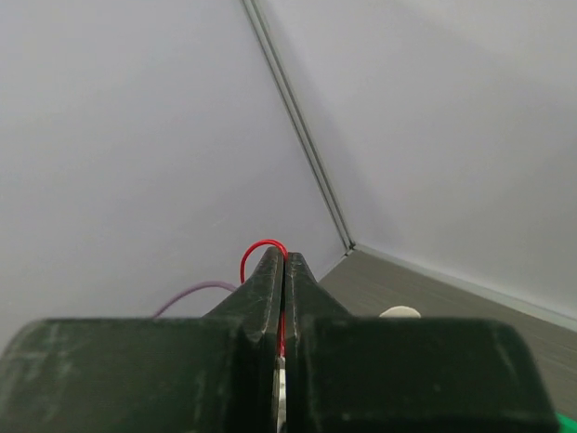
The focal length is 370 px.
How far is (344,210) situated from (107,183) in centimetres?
62.9

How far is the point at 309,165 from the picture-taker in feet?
3.336

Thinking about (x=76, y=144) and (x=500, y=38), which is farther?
(x=76, y=144)

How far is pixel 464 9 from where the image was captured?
1.660 ft

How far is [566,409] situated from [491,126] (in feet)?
1.463

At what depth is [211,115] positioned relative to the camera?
839 mm

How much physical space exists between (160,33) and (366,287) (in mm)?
752

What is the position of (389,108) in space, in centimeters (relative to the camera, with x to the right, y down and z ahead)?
(20.0, -21.4, 71.5)

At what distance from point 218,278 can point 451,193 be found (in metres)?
0.582

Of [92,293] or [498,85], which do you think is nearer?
[498,85]

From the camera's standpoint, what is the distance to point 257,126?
2.976 feet

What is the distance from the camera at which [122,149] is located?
75.2 centimetres

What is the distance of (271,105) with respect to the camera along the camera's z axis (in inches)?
36.06

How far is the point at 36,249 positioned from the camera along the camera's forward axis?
705mm

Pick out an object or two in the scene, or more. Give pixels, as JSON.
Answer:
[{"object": "red cable", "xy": [257, 244]}]

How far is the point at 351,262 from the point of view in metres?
1.041

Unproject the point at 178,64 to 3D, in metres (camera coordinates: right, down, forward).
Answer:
(-0.235, -0.326, 0.778)

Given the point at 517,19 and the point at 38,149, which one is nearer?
the point at 517,19
